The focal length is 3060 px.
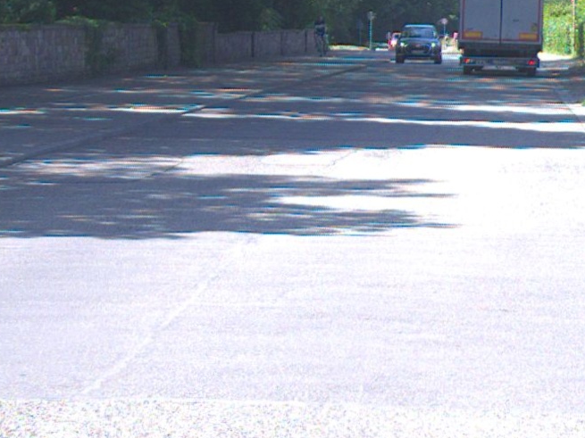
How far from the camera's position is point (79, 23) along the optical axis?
66.2m

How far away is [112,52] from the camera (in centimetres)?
7107

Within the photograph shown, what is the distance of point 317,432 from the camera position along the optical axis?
1129cm

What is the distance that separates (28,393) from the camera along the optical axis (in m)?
12.5

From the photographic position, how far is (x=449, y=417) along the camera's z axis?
11.9 meters

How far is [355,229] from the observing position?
23.4 meters

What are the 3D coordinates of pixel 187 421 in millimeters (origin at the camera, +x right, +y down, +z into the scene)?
(-393, 752, 11504)

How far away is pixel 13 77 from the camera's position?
57.3m

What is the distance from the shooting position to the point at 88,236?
22.2m

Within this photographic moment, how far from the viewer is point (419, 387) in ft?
41.9
